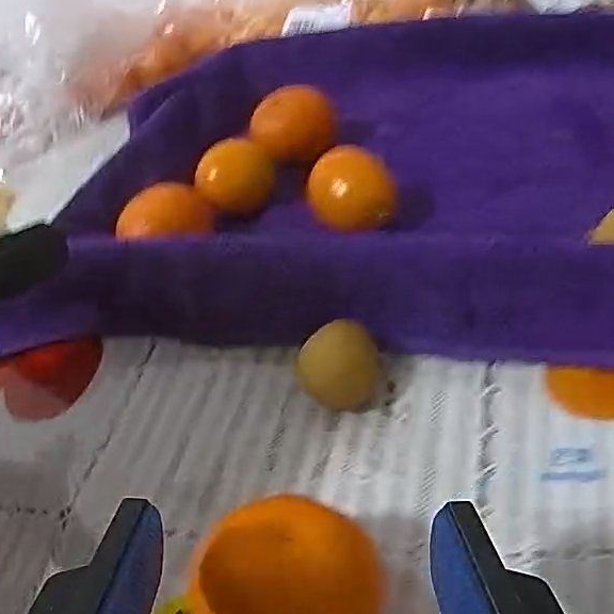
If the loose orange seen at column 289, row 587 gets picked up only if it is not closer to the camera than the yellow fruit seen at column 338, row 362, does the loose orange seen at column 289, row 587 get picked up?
no

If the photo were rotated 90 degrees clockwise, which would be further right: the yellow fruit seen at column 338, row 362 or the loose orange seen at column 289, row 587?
the yellow fruit

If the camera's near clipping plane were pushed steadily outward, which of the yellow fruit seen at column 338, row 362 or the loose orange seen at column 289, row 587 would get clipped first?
the loose orange

